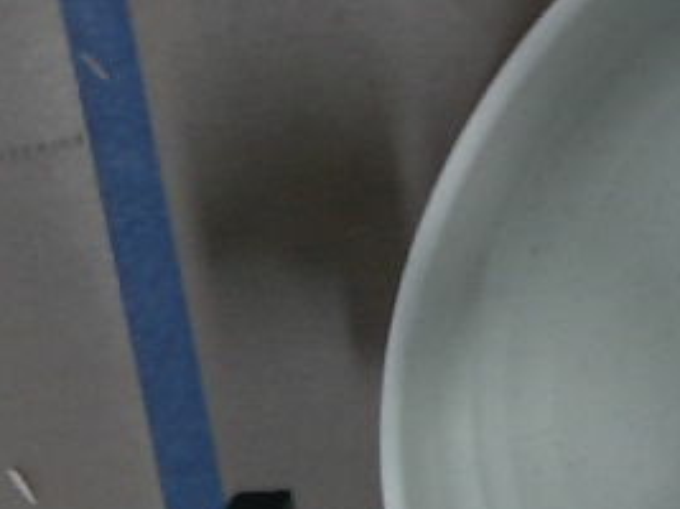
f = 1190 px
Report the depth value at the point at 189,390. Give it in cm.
Depth: 21.5cm.
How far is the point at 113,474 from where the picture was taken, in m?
0.222m from the camera.
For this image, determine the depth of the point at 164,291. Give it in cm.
It's about 20.8cm away.
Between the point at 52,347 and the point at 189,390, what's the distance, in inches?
Estimated: 0.9in.
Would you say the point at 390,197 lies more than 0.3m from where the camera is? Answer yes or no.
No.
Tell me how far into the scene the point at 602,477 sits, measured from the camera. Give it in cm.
Somewhere near 20.8cm.
